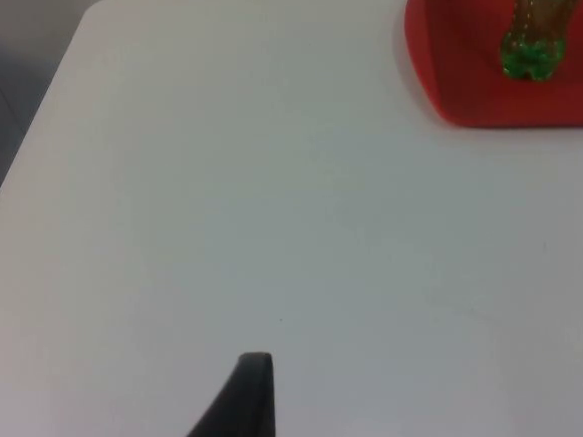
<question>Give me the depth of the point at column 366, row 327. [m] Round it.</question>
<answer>around 0.45 m</answer>
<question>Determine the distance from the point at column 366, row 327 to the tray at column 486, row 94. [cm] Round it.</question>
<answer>around 29 cm</answer>
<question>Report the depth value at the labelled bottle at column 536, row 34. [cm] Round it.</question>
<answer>around 58 cm</answer>
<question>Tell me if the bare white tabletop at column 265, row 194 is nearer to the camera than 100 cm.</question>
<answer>yes</answer>
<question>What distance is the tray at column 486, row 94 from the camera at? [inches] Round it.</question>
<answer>around 24 in</answer>
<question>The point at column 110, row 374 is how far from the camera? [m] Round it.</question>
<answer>around 0.43 m</answer>
